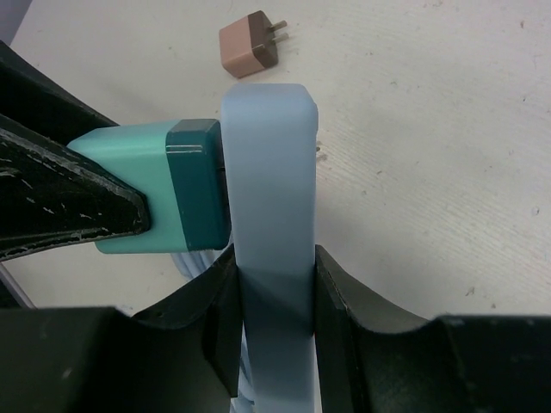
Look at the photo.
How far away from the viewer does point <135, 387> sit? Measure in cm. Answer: 3.0 cm or so.
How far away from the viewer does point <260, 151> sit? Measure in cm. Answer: 9.4 cm or so.
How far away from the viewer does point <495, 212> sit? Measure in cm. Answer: 21.9 cm or so.
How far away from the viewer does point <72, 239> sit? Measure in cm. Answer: 10.1 cm or so.
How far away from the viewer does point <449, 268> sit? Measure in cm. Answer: 22.5 cm or so.
